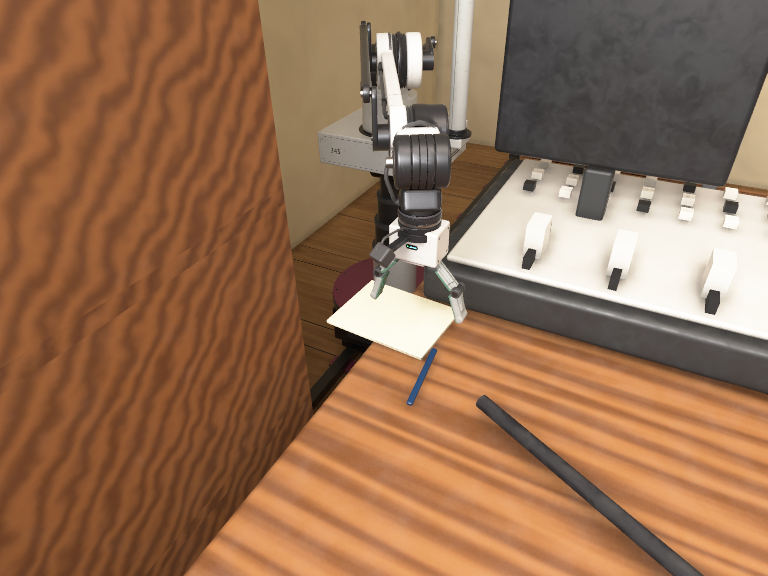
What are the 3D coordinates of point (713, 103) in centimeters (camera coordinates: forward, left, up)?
(100.6, -61.7, 34.5)

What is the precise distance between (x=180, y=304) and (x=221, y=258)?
3.47 inches

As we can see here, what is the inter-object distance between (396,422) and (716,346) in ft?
1.815

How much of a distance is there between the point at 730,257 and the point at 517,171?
2.050 feet

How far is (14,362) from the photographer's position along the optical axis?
522 mm

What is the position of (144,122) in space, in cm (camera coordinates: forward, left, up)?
(58.4, 26.0, 18.0)

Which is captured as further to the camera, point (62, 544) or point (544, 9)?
point (544, 9)

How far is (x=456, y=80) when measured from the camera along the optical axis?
1.513 meters

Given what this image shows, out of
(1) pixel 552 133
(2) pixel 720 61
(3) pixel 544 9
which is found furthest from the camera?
(1) pixel 552 133

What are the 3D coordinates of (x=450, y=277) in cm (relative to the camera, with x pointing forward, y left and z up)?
(80.9, -10.0, 1.6)

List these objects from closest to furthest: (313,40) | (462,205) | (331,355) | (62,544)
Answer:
(62,544) → (331,355) → (313,40) → (462,205)

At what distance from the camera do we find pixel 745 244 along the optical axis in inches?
44.14

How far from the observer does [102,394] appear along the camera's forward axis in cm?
62.7

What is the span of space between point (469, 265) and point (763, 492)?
1.952 ft

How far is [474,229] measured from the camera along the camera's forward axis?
1192 millimetres

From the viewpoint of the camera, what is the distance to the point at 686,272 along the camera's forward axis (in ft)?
3.409

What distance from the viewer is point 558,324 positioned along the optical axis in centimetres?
102.9

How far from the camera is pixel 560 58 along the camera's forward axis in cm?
108.8

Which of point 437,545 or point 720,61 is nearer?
point 437,545

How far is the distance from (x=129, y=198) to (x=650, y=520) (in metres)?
0.778

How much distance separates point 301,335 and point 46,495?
48.5cm

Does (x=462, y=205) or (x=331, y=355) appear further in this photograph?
(x=462, y=205)

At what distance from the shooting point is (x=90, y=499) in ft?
2.136
